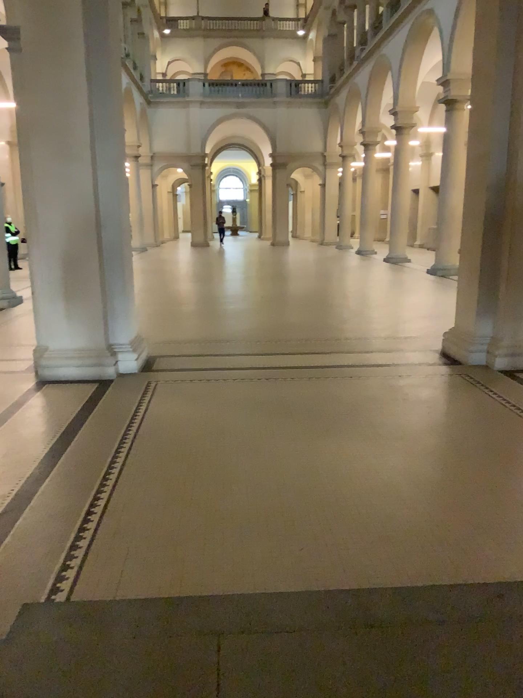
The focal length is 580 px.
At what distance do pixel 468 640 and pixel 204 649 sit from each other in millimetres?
954

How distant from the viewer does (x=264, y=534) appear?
278 centimetres

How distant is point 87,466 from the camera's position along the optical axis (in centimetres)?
353

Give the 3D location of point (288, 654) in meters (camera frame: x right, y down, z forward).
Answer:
(0.10, 1.10, 2.03)

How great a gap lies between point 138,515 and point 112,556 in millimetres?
361

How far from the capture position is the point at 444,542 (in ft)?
8.85

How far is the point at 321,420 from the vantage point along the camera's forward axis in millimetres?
4316

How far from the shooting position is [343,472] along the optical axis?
3.45 meters

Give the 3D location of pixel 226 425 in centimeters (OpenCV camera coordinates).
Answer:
(-25, 61, 422)

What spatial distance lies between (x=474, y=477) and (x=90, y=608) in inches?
86.6

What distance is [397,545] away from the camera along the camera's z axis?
2680mm

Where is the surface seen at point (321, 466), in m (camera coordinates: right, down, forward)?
(0.37, 0.76, 3.53)

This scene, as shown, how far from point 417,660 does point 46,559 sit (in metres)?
1.61

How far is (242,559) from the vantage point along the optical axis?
2.59 meters

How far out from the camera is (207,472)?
3.47 meters

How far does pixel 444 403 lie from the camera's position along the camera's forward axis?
4.60 meters

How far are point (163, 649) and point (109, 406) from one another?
2.77m
